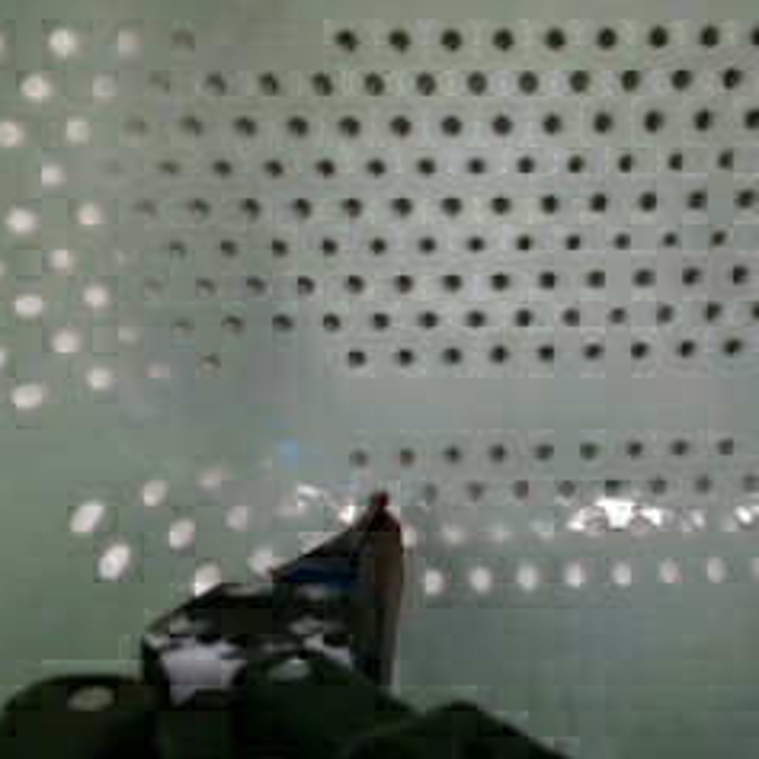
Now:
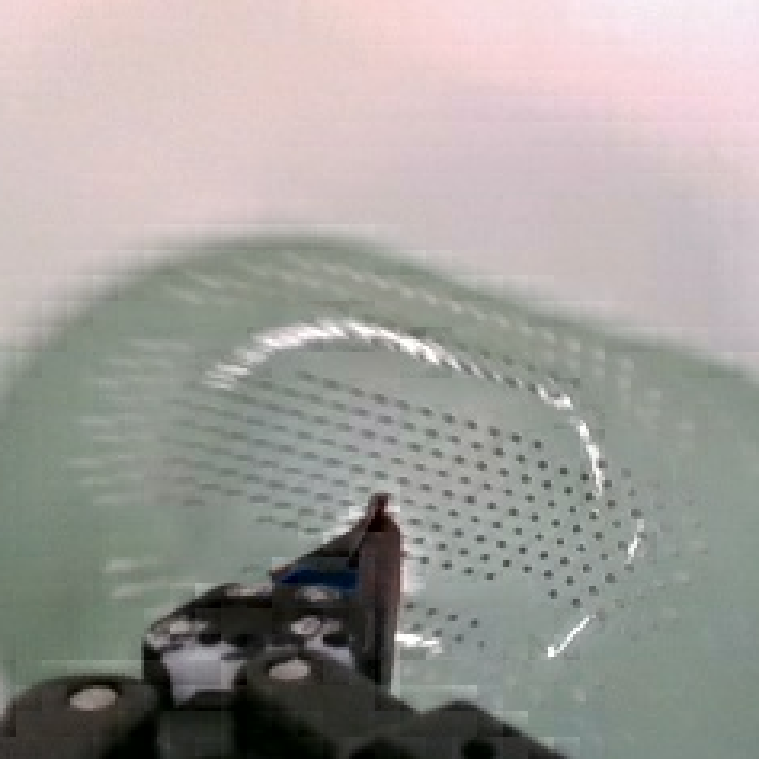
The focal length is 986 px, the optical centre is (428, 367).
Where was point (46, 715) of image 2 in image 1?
on the gripper
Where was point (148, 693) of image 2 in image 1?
on the gripper
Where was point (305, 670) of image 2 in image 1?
on the gripper
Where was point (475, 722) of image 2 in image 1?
on the gripper
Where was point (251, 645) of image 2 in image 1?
on the gripper
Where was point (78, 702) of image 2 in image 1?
on the gripper
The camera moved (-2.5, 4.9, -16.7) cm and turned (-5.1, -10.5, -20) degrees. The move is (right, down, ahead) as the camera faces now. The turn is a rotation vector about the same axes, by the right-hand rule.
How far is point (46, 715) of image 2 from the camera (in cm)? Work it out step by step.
Match in image 1: it moves with the camera, so can't triangulate
Depth ≈ 9.5 cm
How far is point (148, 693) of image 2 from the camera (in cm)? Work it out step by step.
Match in image 1: it moves with the camera, so can't triangulate
Depth ≈ 9.9 cm
